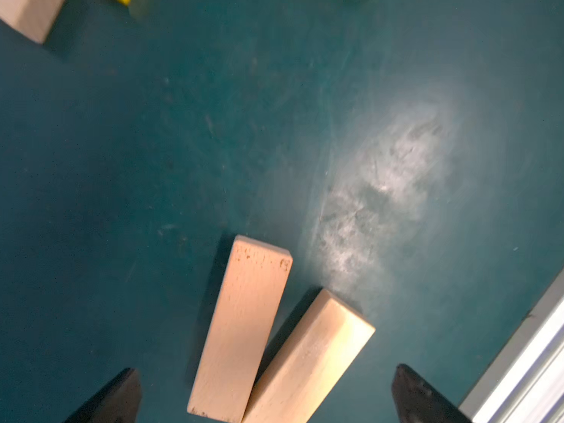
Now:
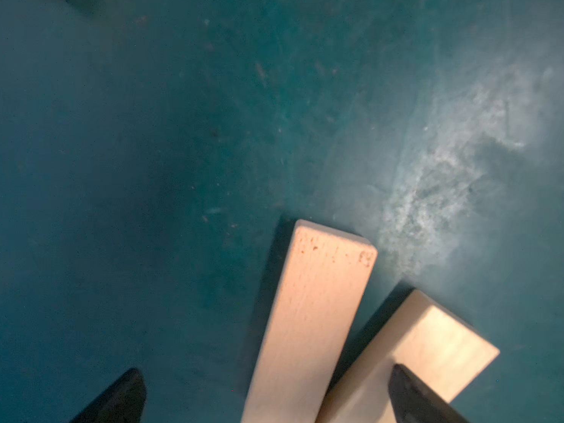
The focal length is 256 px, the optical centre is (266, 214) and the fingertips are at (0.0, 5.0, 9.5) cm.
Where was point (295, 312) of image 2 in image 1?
[233, 307]
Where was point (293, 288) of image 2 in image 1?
[232, 288]
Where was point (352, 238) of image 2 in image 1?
[275, 249]
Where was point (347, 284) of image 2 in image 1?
[272, 284]
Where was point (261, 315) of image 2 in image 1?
[206, 313]
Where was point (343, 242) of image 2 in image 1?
[268, 252]
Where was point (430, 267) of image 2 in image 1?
[332, 271]
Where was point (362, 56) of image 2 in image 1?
[282, 120]
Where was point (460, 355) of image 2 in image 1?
[351, 335]
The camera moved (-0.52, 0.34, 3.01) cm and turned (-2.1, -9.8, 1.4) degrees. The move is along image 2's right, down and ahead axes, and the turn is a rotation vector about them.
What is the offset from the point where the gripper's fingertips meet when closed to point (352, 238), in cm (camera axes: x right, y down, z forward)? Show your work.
Match in image 1: (275, 249)
Lens distortion: small
With the camera's turn undone = (275, 249) rotated by (2.1, 9.8, -1.4) degrees = (320, 239)
Disparity in x = 320 - 352 = -32 px
Pixels from centre = 320 - 266 = 54 px
Depth = (focal length * move right - pixels from centre * move ahead) / disparity = (256 * (-0.52) - 54 * 3.01) / (-32) = (-133.12 - 162.54) / (-32) = -295.66 / (-32) = 9.2 cm
Right of the camera = (x - centre x) * depth / focal length = (352 - 266) * 9.2 / 256 = 3.1 cm
Down from the camera = (y - centre y) * depth / focal length = (238 - 214) * 9.2 / 256 = 0.9 cm
From the fingertips = (right, down, depth) - fingertips = (3.1, 0.9, 9.2) - (0.0, 5.0, 9.5) = (3.1, -4.1, -0.3) cm
Would the fingertips close on that exact spot? no
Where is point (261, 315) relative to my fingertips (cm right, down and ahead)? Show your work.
Match in image 1: (206, 313)
Lens distortion: small, but non-square pixels can throw off triangulation
Estimated depth: about 11.3 cm
Right of the camera: about -0.2 cm
Down from the camera: about 4.2 cm
From the fingertips = (right, down, depth) - fingertips = (-0.2, 4.2, 11.3) - (0.0, 5.0, 9.5) = (-0.2, -0.8, 1.8) cm
Would the fingertips close on that exact spot? no
